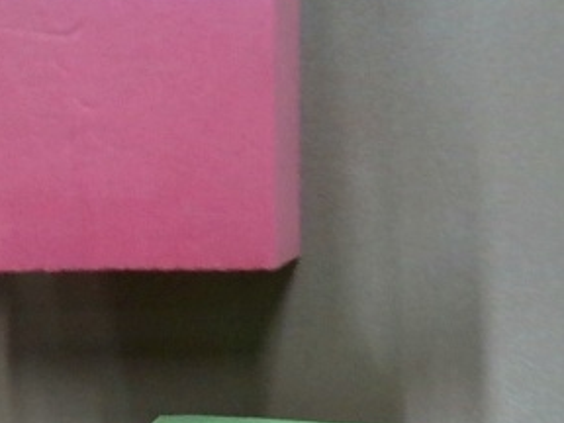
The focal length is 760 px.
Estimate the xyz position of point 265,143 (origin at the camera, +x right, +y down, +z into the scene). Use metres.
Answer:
(-0.002, -0.010, 0.122)

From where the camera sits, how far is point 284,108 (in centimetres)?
14.1

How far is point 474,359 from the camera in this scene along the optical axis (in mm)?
178

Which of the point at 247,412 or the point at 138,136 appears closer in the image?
the point at 138,136

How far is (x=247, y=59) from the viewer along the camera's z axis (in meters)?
0.123

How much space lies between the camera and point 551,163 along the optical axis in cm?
17.7

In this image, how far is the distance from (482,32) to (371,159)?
0.039m

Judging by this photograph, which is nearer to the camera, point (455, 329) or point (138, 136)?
point (138, 136)

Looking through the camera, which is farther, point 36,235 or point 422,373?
point 422,373

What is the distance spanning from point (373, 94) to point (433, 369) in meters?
0.067

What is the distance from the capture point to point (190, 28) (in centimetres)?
12.3

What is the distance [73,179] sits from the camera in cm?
12.4

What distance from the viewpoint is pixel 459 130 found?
17.9cm

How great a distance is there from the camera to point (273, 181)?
12.2cm

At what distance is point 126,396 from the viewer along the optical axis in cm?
18.4

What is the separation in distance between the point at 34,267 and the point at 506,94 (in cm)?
11.3

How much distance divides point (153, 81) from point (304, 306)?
76 mm

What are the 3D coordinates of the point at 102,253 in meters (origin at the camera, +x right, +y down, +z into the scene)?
(-0.028, 0.007, 0.124)

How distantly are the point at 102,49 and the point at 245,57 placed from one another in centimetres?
2.2

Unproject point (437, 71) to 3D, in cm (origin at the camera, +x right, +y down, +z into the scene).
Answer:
(3.7, -3.3, 18.0)
